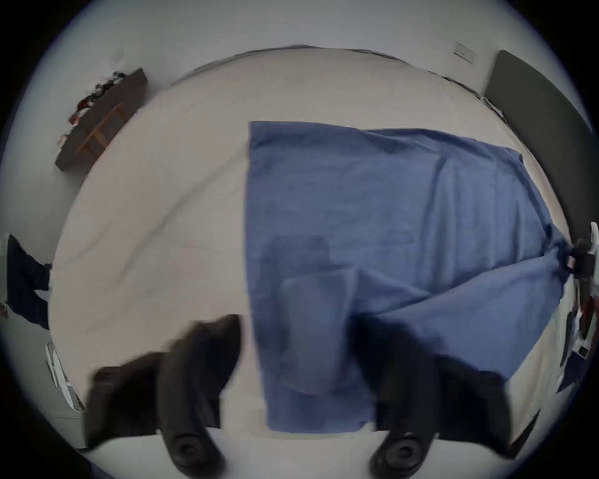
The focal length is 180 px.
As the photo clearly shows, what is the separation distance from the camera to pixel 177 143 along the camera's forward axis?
0.21 meters

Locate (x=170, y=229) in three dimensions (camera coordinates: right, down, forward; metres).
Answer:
(-0.134, -0.012, 0.152)

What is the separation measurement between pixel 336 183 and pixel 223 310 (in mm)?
146

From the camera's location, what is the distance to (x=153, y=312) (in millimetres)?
121

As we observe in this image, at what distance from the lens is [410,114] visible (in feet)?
0.71

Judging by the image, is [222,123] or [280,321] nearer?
[280,321]

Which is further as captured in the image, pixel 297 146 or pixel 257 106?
pixel 257 106

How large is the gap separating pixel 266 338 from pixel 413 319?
11.4cm

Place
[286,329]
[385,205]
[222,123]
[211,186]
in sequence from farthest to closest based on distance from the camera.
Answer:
[222,123]
[211,186]
[385,205]
[286,329]

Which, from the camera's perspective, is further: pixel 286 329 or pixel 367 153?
pixel 367 153

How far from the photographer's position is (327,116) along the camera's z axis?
20.6 cm

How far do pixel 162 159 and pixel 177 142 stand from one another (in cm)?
3.9

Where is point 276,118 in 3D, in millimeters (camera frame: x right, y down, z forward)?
(-32, -170, 210)

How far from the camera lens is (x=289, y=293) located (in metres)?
0.12

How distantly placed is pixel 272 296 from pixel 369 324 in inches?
2.74

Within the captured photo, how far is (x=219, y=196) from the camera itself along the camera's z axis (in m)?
0.16

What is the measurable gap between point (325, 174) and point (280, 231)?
72 mm

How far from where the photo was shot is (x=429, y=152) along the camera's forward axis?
0.17 meters

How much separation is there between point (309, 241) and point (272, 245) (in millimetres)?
29

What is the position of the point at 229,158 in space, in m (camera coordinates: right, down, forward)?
(-0.081, -0.094, 0.181)

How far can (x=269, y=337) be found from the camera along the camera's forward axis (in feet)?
0.38

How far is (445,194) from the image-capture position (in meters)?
0.15

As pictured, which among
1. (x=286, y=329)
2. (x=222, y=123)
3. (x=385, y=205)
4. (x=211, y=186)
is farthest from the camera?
(x=222, y=123)
